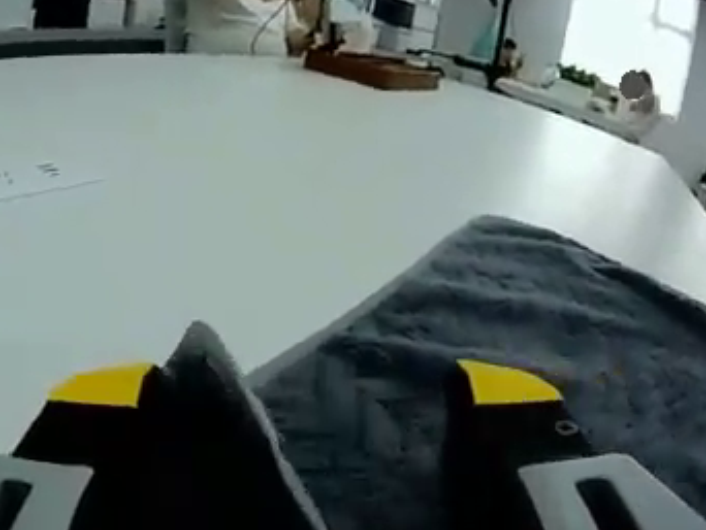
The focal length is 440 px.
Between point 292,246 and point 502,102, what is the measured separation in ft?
4.345

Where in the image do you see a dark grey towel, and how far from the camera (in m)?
(601, 366), 0.213 m

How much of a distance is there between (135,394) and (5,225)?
187 millimetres

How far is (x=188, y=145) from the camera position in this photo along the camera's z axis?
371 mm

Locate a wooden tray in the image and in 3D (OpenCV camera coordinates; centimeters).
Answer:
[374, 69], at (5.8, -44.7, 93.6)

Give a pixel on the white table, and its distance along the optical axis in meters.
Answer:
[149, 157], 0.325 meters

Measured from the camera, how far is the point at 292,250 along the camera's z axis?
260 mm

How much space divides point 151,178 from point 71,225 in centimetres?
9.2

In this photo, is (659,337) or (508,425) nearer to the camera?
(508,425)

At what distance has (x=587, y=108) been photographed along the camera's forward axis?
2.582 m

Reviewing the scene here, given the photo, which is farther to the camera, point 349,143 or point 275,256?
point 349,143

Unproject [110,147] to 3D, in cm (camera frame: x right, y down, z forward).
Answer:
(-21.0, -9.6, 32.7)

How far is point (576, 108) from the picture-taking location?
241.1 cm

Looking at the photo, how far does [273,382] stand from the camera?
16.6 cm

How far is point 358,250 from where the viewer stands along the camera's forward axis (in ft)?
0.916

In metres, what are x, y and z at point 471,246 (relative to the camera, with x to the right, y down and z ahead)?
(0.086, -0.011, 0.310)

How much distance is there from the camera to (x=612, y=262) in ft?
1.091

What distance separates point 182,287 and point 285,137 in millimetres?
295

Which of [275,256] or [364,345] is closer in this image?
[364,345]

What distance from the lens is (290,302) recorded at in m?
0.218
